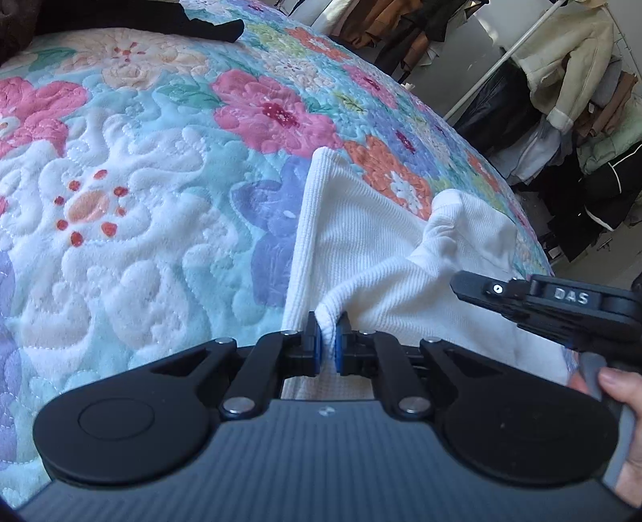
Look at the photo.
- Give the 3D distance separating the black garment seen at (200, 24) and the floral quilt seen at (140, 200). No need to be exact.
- Approximately 32 cm.
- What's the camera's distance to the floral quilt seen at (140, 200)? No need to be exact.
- Depth: 15 cm.
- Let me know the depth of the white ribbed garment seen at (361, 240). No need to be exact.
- 23 cm, roughly.
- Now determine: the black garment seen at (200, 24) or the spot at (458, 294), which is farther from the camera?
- It would be the black garment seen at (200, 24).
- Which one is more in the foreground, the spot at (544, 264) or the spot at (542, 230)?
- The spot at (544, 264) sits closer.
